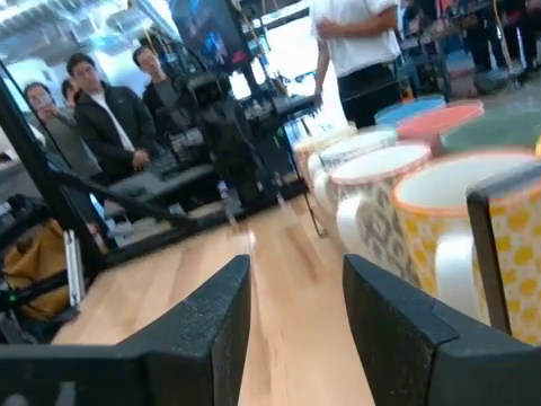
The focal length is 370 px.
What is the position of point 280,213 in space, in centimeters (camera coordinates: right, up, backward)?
(1.9, -2.1, -71.4)

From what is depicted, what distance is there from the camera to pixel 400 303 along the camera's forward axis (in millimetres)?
73

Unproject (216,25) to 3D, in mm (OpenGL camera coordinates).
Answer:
(-175, 579, -1180)

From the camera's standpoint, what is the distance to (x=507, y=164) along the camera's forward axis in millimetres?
222

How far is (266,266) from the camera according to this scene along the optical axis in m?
0.528

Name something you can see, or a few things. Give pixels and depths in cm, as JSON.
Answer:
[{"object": "yellow-patterned mug", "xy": [528, 255], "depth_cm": 17.9}]

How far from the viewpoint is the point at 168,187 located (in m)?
1.038

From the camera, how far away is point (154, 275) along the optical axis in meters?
0.646

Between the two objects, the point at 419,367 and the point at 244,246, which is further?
the point at 244,246

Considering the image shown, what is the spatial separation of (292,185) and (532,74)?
457.5 centimetres

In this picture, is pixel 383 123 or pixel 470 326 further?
pixel 383 123

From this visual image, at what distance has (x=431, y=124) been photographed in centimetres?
39.9

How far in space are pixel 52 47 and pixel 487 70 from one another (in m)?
4.919

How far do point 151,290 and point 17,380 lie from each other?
60.0cm

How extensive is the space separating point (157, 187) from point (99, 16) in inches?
153.57

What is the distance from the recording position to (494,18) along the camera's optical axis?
12.937ft

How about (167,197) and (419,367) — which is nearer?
(419,367)

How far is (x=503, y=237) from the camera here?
17.2 cm
